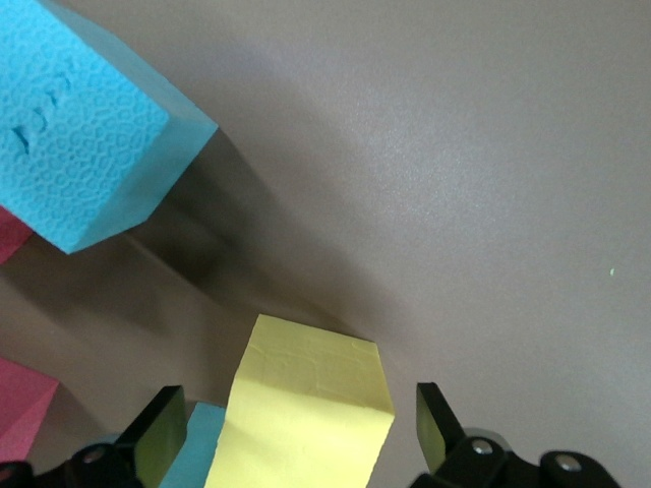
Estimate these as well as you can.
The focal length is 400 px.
If the yellow block near (310, 414) tows the blue block near (100, 136) behind it, which way is the pair heading in the image, right or left? Return JSON.
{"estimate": "right"}
A sideways reach starts at the yellow block near (310, 414) and ends at the red block near (27, 390). Which image direction is that, right or left? Return JSON.
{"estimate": "left"}
The blue block near (100, 136) should sit in the middle of the final image. Adding canvas is not allowed, only trimming: which side, left or right? Return JSON.
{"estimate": "right"}
If the camera may only move in a straight line, which of the blue block near (100, 136) or the red block near (27, 390) is the longer trip to bump? Return JSON.
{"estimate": "the red block"}
Which way should the red block near (27, 390) slide to get closer to the centre of the photo, left or right? Return JSON.
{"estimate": "right"}
